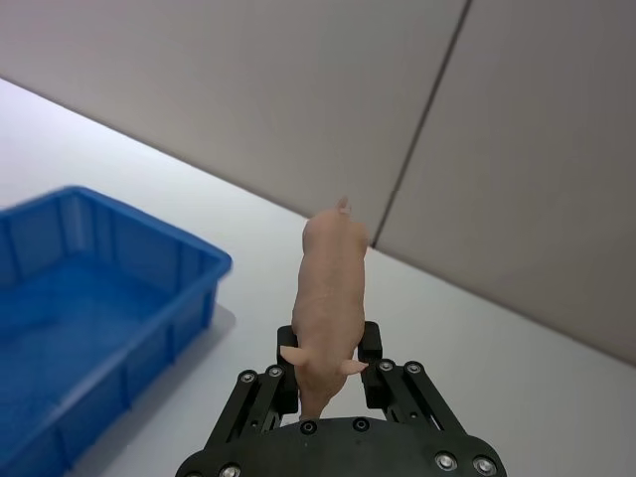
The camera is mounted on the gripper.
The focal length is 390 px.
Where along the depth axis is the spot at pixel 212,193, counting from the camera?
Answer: About 21.8 in
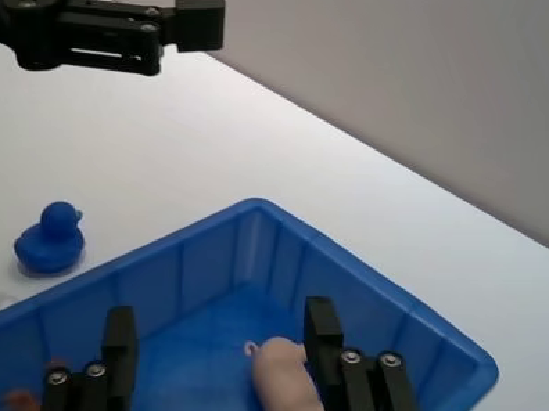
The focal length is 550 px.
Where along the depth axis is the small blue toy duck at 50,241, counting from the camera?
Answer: About 14.9 in
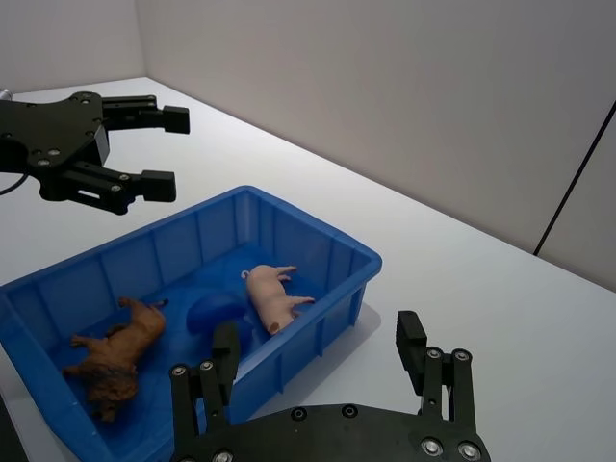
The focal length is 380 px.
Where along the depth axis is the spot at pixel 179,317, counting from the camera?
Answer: About 13.5 in
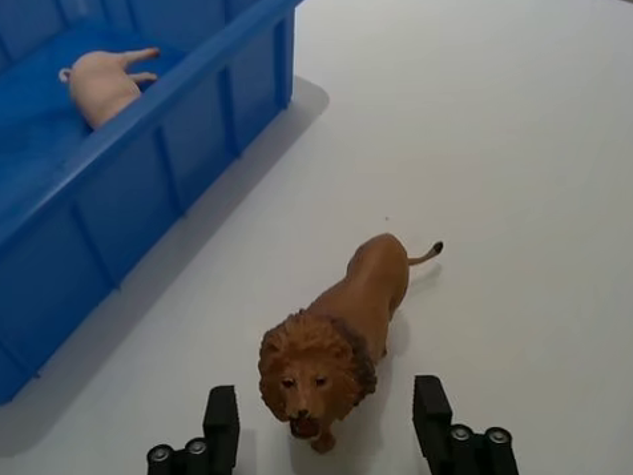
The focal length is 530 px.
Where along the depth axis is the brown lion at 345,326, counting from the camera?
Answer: About 5.6 in
